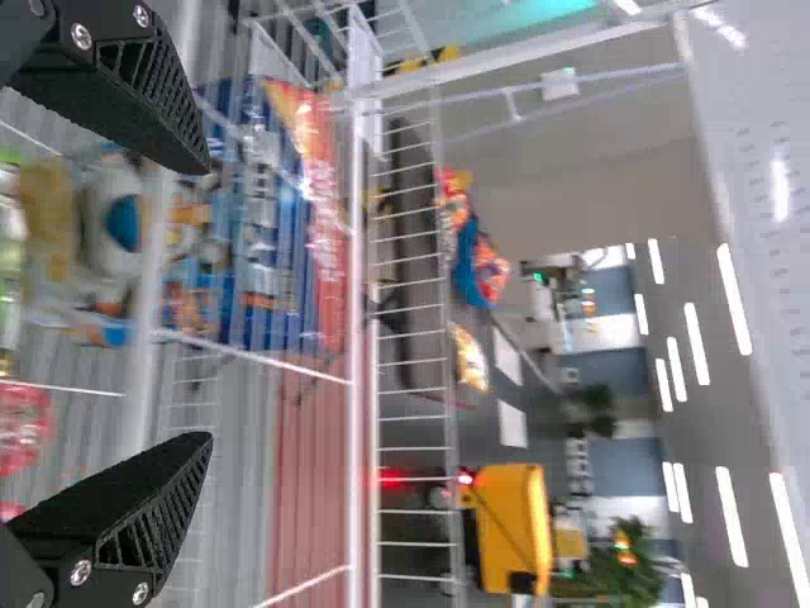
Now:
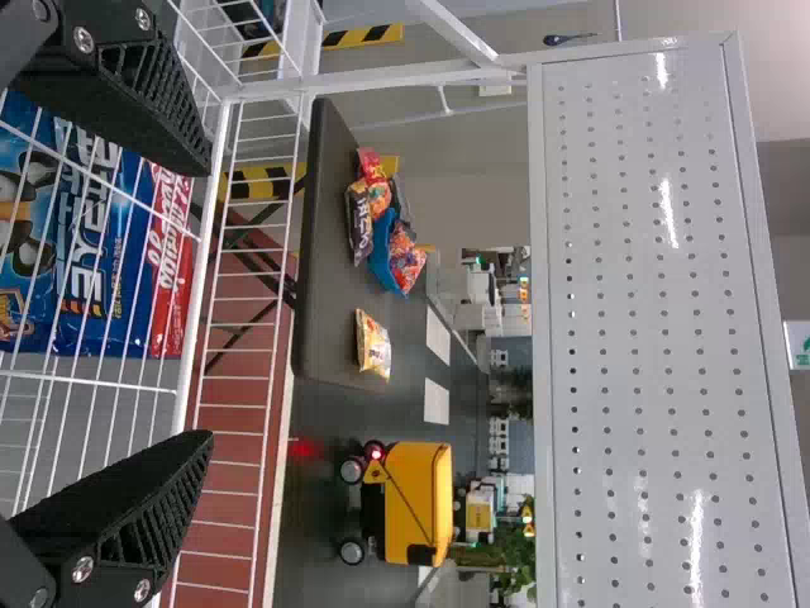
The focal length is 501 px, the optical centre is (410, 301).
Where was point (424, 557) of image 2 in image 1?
[526, 585]
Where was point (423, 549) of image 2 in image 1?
[524, 576]
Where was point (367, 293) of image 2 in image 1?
[454, 308]
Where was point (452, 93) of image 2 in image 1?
[521, 98]
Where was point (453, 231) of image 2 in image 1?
[527, 240]
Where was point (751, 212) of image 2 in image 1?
out of view
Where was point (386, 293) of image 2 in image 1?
[470, 307]
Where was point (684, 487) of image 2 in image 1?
out of view
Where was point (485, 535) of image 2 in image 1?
[578, 562]
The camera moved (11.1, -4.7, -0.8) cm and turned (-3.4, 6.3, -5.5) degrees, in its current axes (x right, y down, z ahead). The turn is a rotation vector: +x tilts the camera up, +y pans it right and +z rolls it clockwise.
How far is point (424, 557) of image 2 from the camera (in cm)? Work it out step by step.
Match in image 1: (526, 585)
Lens distortion: small
Corrected for the turn = (526, 585) rotated by (3.4, -6.3, 5.5) degrees = (442, 550)
Parallax in x = 442 − 424 = 18 px
Pixels from centre = 442 − 410 = 32 px
Depth = (focal length × move right − pixels from centre × move ahead) / parallax = (501 × 11.1 − 32 × (-0.8)) / 18 = (5561.1 − (-25.6)) / 18 = 5586.7 / 18 = 310.4 cm
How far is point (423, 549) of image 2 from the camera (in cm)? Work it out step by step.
Match in image 1: (524, 576)
Lens distortion: small
Corrected for the turn = (524, 576) rotated by (3.4, -6.3, 5.5) degrees = (441, 541)
Parallax in x = 441 − 423 = 18 px
Pixels from centre = 441 − 410 = 31 px
Depth = (focal length × move right − pixels from centre × move ahead) / parallax = (501 × 11.1 − 31 × (-0.8)) / 18 = (5561.1 − (-24.8)) / 18 = 5585.9 / 18 = 310.3 cm
